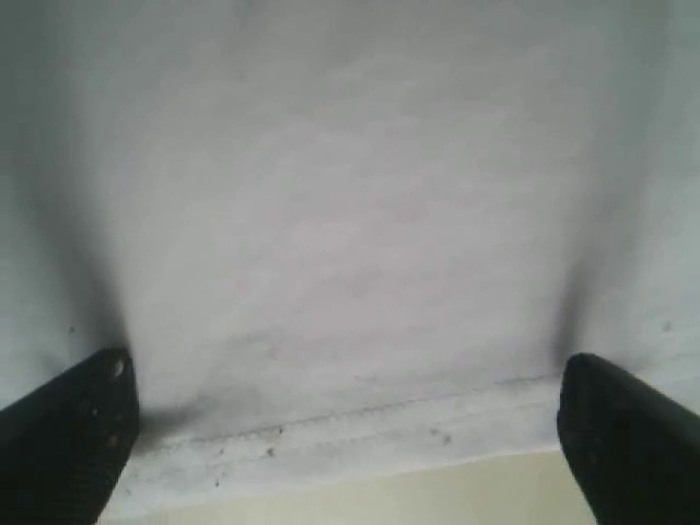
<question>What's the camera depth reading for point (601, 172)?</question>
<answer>11.1cm.</answer>
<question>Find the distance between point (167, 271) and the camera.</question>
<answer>Roughly 11.0cm.</answer>
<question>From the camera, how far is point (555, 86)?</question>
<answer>Roughly 10.3cm.</answer>
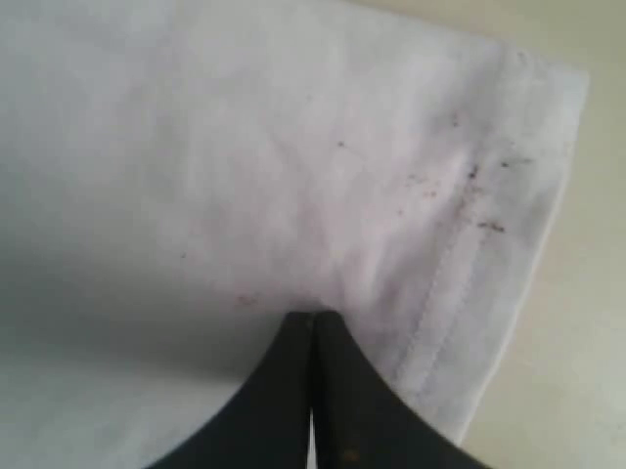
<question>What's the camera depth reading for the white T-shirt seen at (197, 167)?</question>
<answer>11.7cm.</answer>
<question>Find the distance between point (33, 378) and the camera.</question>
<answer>Roughly 12.0cm.</answer>
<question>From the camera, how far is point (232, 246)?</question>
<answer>Roughly 11.9cm.</answer>
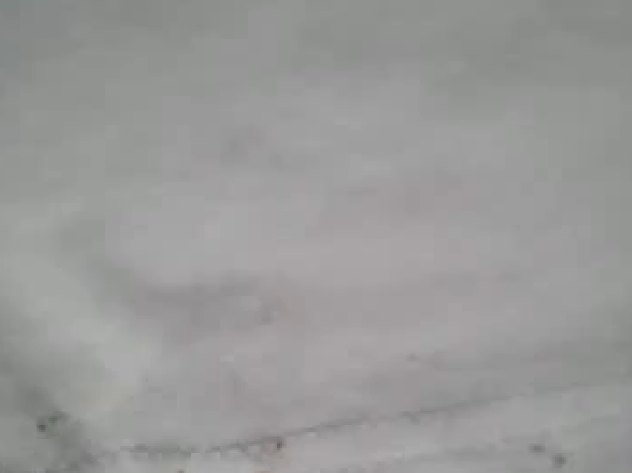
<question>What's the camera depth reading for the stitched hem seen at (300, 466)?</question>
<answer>13.5cm.</answer>
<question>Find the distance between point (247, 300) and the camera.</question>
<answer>Roughly 12.7cm.</answer>
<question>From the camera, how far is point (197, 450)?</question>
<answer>Roughly 13.3cm.</answer>
